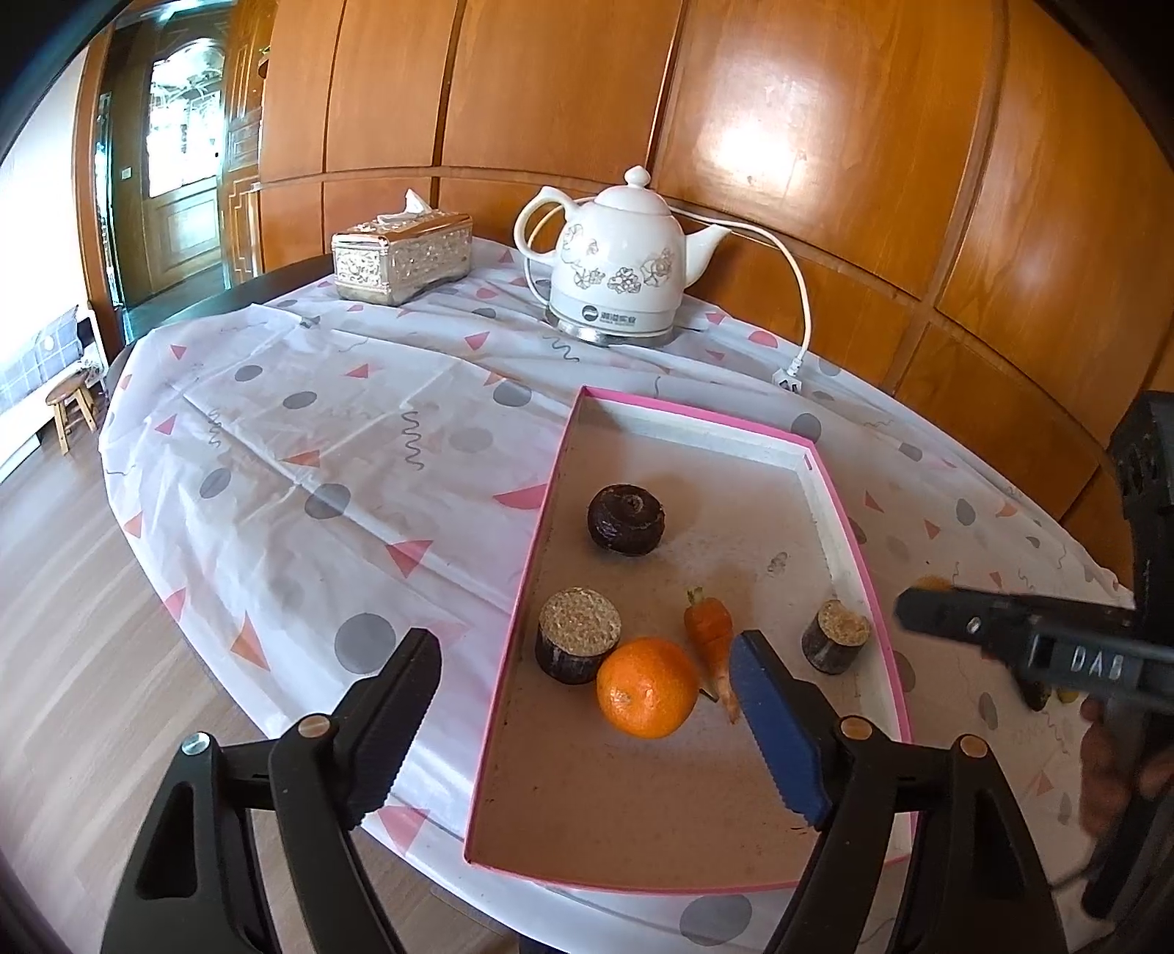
- Suppose a depth sensor's output is colored so far things are bright and near things are dark. Which of the white kettle or the dark round fruit seen at column 626, row 517 shows up darker?
- The dark round fruit.
- If a lid made to fit the tissue box seen at column 400, row 257 were put over the dark round fruit seen at column 626, row 517, would it be too small?
- No.
